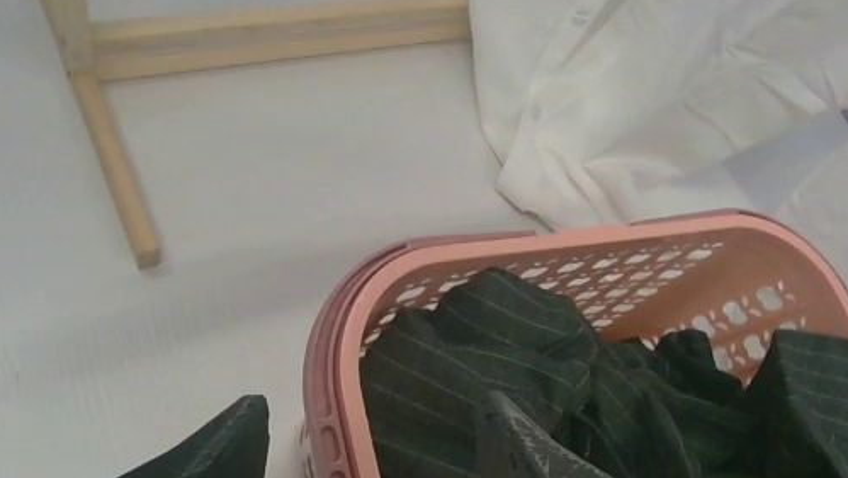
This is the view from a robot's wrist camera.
the container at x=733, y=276 separation from fingertips = 30.0 cm
the dark cloth at x=770, y=460 separation from fingertips = 26.7 cm
